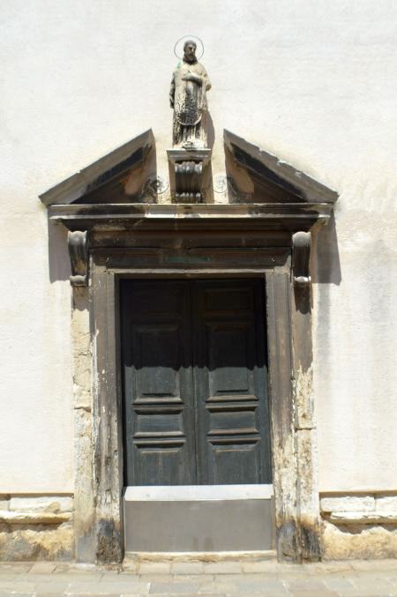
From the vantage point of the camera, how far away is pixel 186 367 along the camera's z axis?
4.81 m

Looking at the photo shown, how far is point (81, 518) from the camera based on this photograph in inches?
175

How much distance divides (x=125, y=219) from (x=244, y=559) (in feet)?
8.88

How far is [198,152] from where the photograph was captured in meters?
4.42

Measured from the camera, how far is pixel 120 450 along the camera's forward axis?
4547 mm

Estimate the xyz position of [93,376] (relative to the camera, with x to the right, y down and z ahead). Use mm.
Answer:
(-792, 590, 4508)

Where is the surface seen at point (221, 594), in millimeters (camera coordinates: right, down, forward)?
(156, 1975, 4000)

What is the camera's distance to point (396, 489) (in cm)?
453

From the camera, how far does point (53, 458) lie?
449cm

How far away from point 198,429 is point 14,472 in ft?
4.71

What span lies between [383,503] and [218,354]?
1690 mm

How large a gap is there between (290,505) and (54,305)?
2.33m

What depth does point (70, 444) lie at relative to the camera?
177 inches

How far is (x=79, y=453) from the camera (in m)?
4.48

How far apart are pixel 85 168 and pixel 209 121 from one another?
1.05m

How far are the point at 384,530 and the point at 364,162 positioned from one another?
2810 mm

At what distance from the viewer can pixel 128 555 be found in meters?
4.52

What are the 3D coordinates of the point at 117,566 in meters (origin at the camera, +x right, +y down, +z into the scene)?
(-0.59, 1.98, 4.42)
